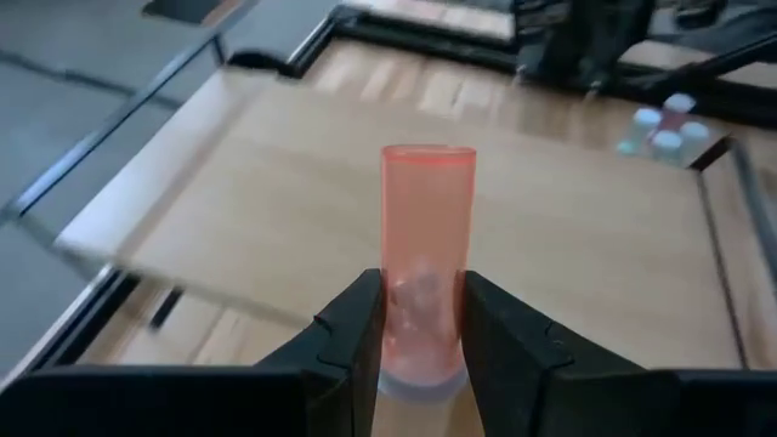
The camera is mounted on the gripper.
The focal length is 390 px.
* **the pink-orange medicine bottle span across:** 0.02 m
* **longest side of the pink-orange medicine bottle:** 0.06 m
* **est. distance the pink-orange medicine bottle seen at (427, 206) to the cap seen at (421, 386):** 0.05 m
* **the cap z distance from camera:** 0.10 m
